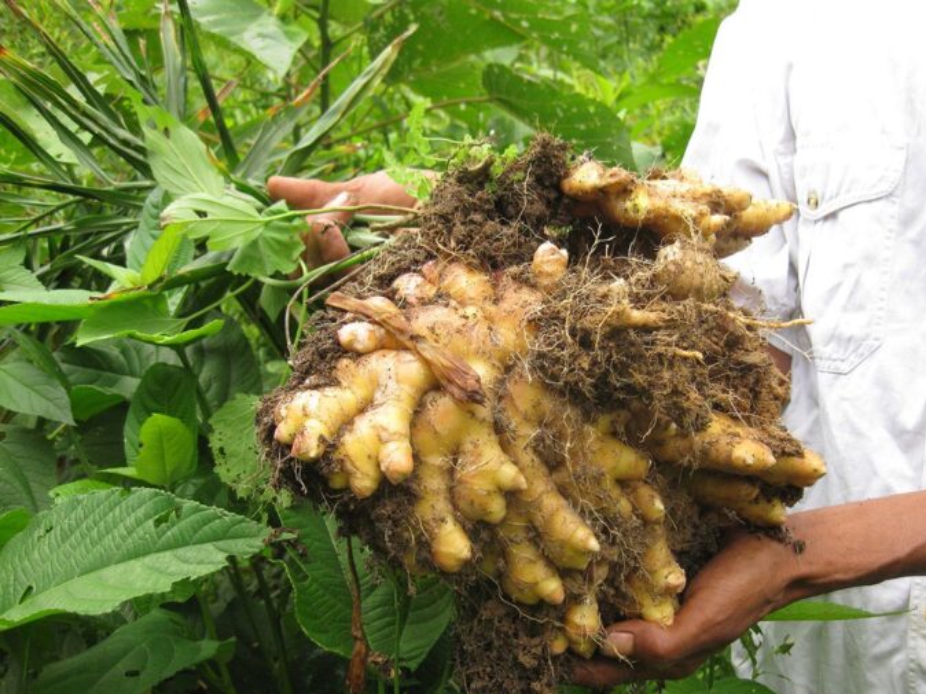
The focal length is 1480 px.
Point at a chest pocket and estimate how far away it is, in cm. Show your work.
Position in the image: (847, 245)
Edge pixels: (841, 371), (855, 146)
Span in the image = sqrt((855 - 841)^2 + (371 - 146)^2) = 225 px
True span: about 15.7 cm
Distance from the camera = focal length * true span / span in the image = 1480 * 15.7 / 225 = 103.3 cm
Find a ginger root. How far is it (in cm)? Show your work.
Position in the image: (539, 436)
Edge pixels: (279, 456), (774, 374)
Span in the image = sqrt((774 - 279)^2 + (456 - 374)^2) = 502 px
True span: about 27.1 cm
Distance from the camera = focal length * true span / span in the image = 1480 * 27.1 / 502 = 79.9 cm
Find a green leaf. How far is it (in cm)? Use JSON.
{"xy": [103, 685], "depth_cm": 81.7}
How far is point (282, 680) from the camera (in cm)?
94.6
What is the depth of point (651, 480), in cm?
83.9
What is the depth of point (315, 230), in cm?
92.7
